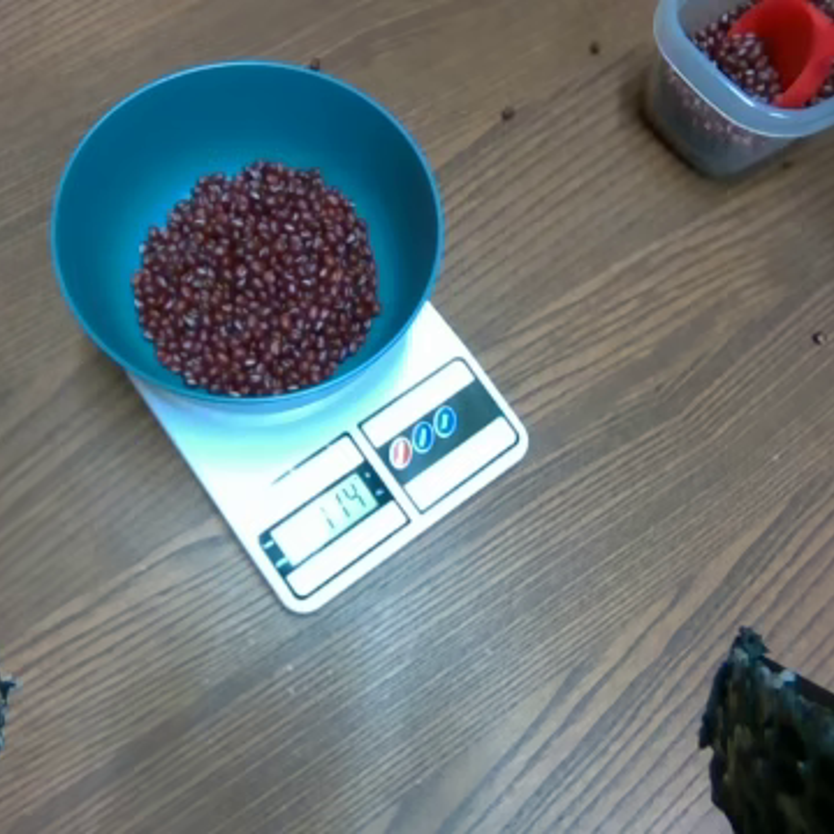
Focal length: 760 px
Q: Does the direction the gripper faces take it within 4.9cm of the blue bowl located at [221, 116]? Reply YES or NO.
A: NO.
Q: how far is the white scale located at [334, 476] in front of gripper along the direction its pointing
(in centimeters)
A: Approx. 25.4cm.
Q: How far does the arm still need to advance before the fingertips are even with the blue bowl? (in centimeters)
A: Approx. 32.2cm.
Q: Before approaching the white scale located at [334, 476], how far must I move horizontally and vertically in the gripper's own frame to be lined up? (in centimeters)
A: Left by 1.2cm / down by 11.8cm.
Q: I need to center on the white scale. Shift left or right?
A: Left.
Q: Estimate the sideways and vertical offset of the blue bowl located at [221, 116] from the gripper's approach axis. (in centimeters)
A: Left by 6.8cm / up by 4.4cm.
